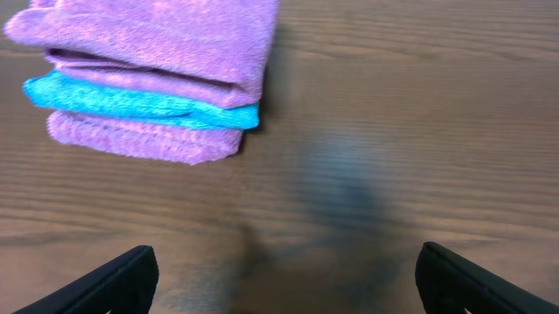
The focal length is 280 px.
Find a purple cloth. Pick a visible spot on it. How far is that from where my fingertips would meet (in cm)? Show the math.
Where the fingertips would meet: at (278, 257), depth ≈ 9.5 cm
Purple cloth: at (183, 48), depth ≈ 16.2 cm
Ahead = object depth − fingertip depth = 16.2 − 9.5 = 6.7 cm
Right of the fingertips ≈ -5.5 cm
Down from the fingertips ≈ -9.7 cm
Distance = √(ahead² + right² + down²) = √(6.7² + (-5.5)² + (-9.7)²) = 13.0 cm
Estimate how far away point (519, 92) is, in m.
0.253
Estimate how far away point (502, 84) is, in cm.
26.0
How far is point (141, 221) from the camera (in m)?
0.199
